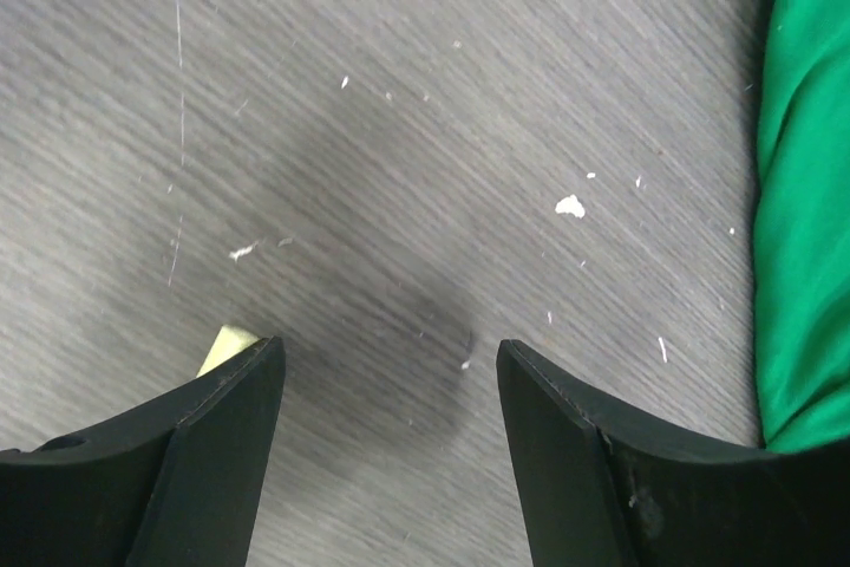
Current distance from fingertips to the green cloth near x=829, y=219? (in centimetres) Just the number. 16
